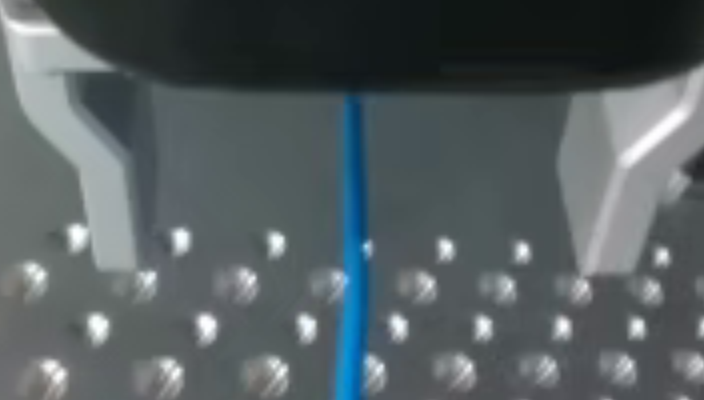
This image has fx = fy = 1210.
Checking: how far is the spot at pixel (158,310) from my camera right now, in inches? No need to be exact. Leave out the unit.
8
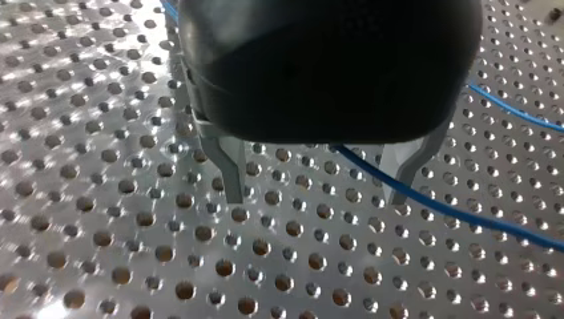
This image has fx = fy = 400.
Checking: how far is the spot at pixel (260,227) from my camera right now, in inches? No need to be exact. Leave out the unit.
8
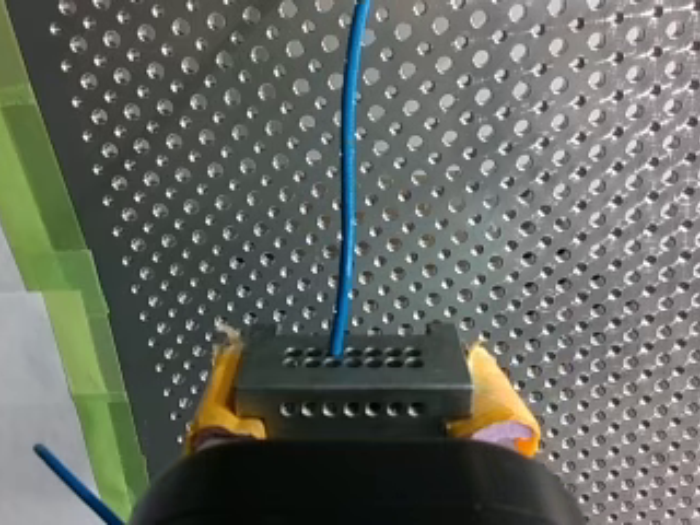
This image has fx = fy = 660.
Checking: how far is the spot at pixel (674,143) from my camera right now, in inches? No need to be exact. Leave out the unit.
15
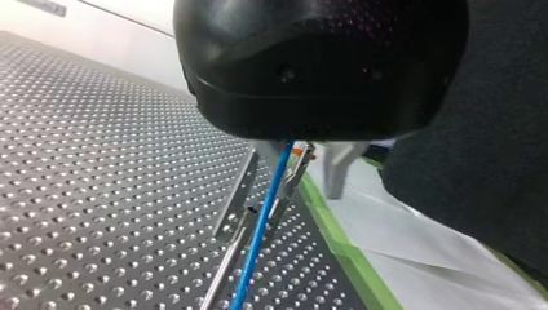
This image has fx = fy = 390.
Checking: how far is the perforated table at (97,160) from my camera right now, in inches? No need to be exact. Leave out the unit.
17
